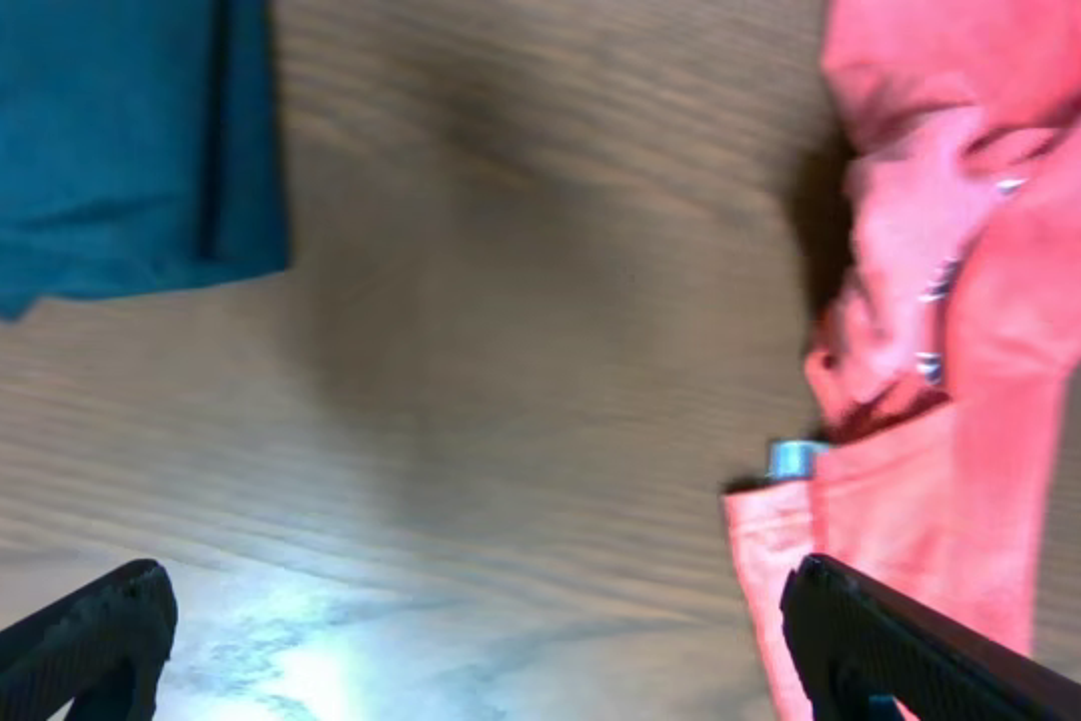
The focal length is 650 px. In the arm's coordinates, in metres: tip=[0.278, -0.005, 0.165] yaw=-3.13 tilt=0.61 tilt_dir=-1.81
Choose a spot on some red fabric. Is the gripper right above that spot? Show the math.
Red fabric: at (971, 313)
Going straight down, the gripper lands at: (404, 500)
Error right in the image ≈ 0.276 m
Error up in the image ≈ 0.090 m
Image right, in the arm's axes = (cos(yaw), sin(yaw)) = (cos(-3.13), sin(-3.13)) = (-1.000, -0.012)
Image up, in the arm's axes = (-sin(yaw), cos(yaw)) = (0.012, -1.000)
Move = error right × image right + error up × image up = 0.276 × (-1.000, -0.012) + 0.090 × (0.012, -1.000) = (-0.275, -0.093) m
New position = tip + move = (0.278, -0.005) + (-0.275, -0.093) = (0.003, -0.098) m
Distance to move = √((-0.275)² + (-0.093)²) = 0.290 m
Lined up (within 0.02 m)? 0.290 ≥ 0.02, so no
